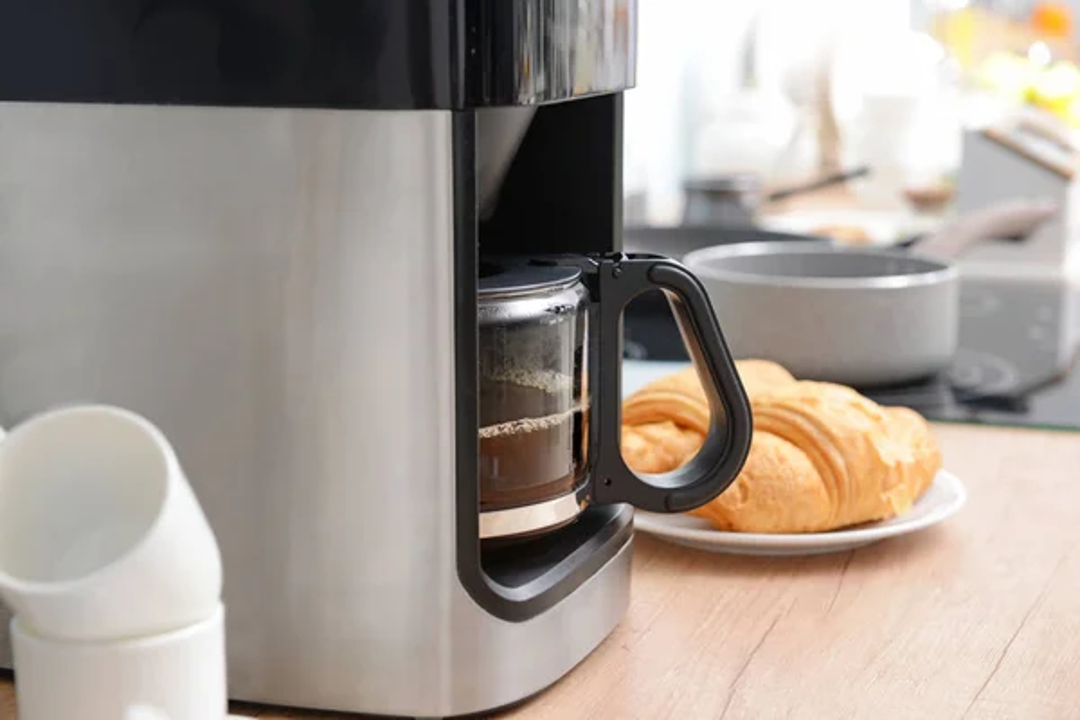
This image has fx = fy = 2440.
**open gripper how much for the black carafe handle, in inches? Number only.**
2.9

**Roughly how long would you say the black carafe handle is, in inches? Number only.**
5.0

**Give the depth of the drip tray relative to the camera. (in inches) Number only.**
47.2

